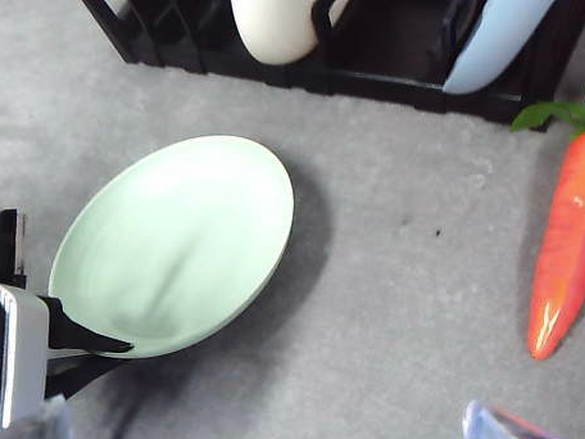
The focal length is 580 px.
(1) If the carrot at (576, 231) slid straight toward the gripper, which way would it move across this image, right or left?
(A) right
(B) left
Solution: B
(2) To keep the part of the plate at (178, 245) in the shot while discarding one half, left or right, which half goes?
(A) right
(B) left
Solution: A
